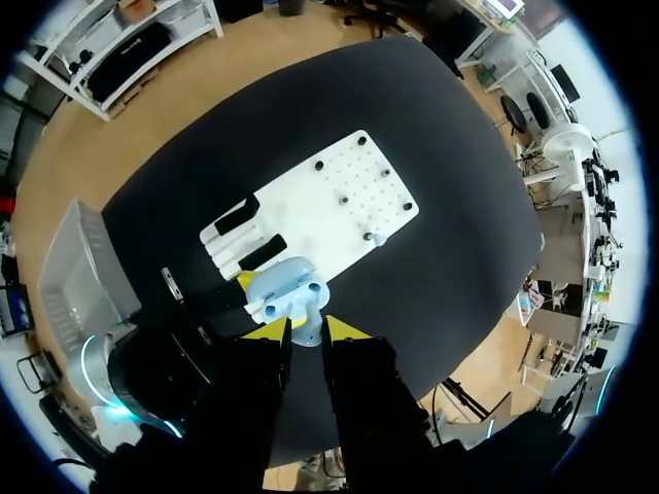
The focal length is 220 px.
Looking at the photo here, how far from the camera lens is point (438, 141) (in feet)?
1.078

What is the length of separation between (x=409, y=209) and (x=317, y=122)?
0.637ft

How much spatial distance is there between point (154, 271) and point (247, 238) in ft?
0.566

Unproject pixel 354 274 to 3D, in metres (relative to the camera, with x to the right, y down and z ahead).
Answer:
(0.056, 0.049, 0.307)

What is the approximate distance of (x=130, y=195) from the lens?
0.276m

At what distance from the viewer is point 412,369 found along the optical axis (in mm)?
315

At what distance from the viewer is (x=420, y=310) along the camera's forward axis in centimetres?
31.7

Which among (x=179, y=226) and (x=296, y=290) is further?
(x=179, y=226)

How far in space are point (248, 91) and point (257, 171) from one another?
16.2cm

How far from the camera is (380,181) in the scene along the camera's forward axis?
1.015ft

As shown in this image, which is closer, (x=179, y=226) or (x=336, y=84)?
(x=179, y=226)

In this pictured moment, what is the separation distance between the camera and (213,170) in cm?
29.1

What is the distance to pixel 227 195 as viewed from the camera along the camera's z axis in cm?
29.3

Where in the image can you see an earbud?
(301,337)

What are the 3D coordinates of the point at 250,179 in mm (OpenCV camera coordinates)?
(-93, -87, 296)

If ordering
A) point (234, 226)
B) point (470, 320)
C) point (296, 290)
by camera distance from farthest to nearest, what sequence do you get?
point (470, 320) > point (234, 226) > point (296, 290)

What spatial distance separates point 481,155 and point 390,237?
0.300 meters

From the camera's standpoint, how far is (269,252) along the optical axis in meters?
0.270
